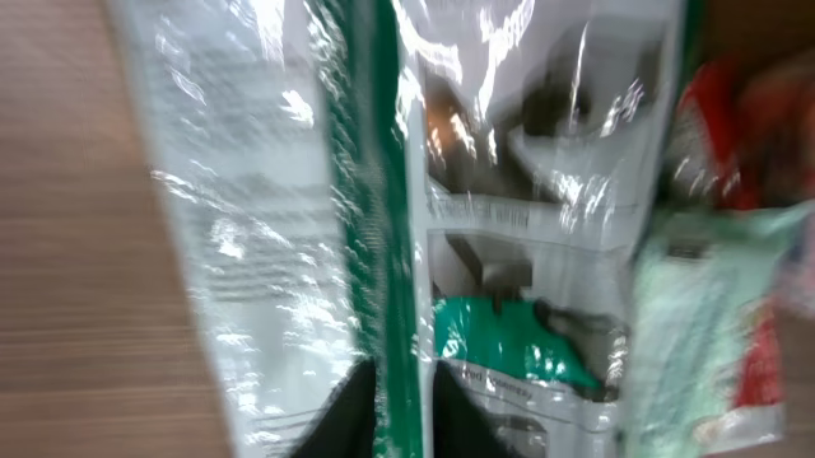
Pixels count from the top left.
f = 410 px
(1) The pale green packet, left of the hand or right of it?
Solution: Right
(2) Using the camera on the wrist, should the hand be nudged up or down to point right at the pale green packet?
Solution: Up
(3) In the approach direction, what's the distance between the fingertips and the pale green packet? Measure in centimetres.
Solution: 2.5 cm
